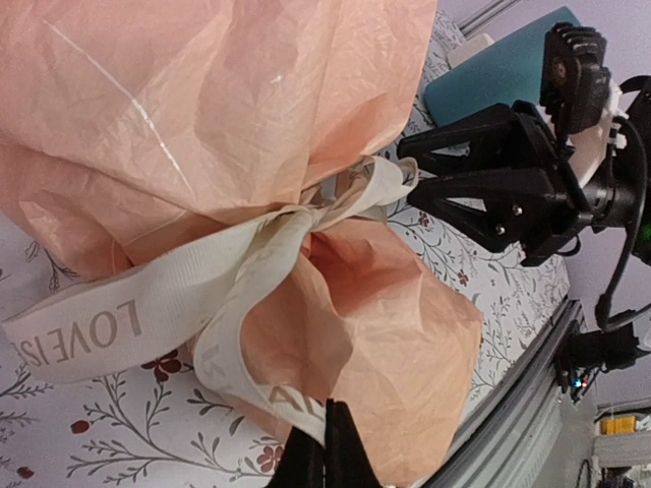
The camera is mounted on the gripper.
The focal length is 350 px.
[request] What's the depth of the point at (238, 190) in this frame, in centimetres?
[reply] I'd estimate 10 centimetres.
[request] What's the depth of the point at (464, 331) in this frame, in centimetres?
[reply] I'd estimate 16 centimetres.
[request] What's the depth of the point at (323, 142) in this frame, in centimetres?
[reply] I'd estimate 14 centimetres.
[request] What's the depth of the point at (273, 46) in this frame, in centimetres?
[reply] I'd estimate 9 centimetres.
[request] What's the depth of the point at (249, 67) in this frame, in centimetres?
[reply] I'd estimate 9 centimetres.
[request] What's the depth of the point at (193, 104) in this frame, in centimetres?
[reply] I'd estimate 9 centimetres.
